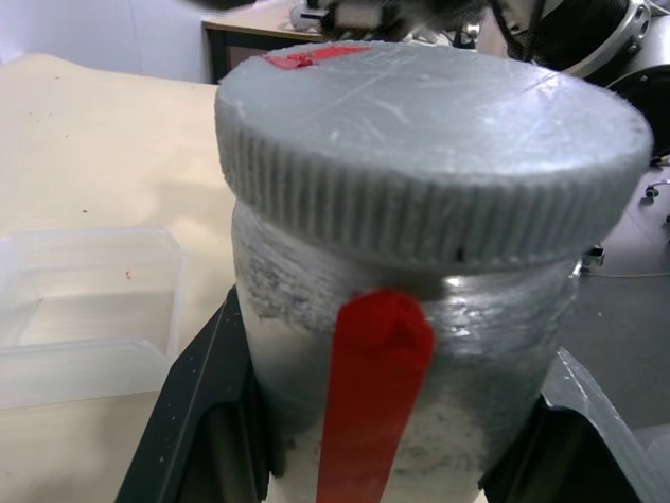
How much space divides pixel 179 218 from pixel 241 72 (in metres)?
0.33

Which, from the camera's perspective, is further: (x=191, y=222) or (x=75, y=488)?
(x=191, y=222)

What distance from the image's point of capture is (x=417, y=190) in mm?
46

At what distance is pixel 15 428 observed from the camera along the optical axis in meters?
0.20

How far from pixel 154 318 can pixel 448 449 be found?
0.24 metres

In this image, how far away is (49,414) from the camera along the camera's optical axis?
0.683 feet

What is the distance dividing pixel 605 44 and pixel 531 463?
10.86 inches

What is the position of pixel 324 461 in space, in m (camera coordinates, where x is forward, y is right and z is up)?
(0.060, -0.001, -0.031)

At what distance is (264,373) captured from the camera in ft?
0.20

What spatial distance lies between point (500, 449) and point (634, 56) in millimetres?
283

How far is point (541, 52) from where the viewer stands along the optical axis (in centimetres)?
25.8

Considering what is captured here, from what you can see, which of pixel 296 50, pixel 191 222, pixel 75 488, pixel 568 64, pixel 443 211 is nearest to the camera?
pixel 443 211

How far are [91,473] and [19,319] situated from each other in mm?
125

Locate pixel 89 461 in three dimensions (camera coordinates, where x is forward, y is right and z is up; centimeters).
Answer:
(19.2, -11.4, -9.8)

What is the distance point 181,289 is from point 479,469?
0.835 ft

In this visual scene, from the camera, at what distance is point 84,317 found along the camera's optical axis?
0.853ft

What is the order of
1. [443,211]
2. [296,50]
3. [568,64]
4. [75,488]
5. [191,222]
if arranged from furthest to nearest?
[191,222], [568,64], [75,488], [296,50], [443,211]

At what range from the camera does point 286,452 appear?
6.5 cm

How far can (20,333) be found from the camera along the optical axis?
0.813 feet

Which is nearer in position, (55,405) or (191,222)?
(55,405)

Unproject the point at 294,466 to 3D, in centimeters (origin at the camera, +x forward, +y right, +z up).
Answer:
(6.5, -0.6, -3.4)

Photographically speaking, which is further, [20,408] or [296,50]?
[20,408]

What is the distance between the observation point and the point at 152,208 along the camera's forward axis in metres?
0.38
